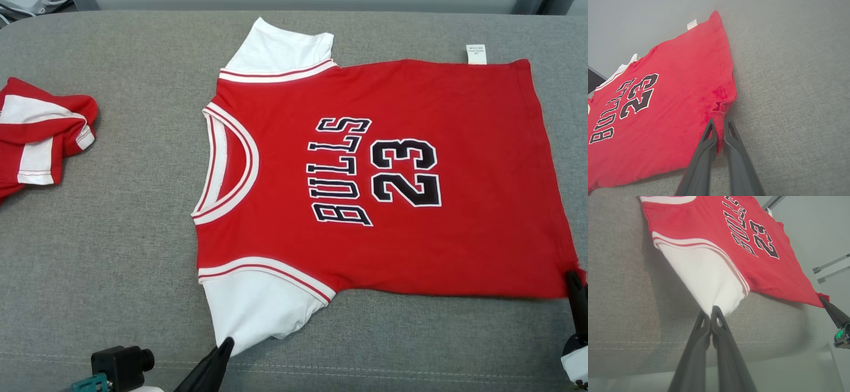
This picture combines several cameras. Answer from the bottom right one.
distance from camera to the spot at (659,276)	15.0 cm.
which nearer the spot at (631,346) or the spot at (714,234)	The spot at (631,346).
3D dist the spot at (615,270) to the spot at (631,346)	7.5 cm.
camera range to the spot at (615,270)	12.5 cm.
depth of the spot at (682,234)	16.1 cm.
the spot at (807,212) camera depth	85.5 cm.
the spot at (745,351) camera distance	21.2 cm.
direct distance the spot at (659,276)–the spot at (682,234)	5.9 cm.
